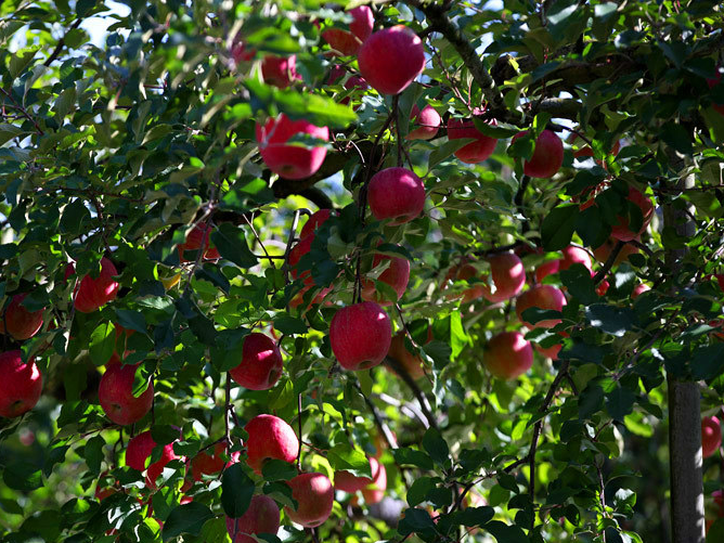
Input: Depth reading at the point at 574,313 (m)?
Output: 1.72 m
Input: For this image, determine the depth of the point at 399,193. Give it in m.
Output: 1.61 m
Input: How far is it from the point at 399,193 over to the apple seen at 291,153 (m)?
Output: 0.23 m
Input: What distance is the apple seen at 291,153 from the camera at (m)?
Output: 1.42 m
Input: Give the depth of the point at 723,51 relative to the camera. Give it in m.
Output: 1.58 m
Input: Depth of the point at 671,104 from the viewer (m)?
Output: 1.57 m
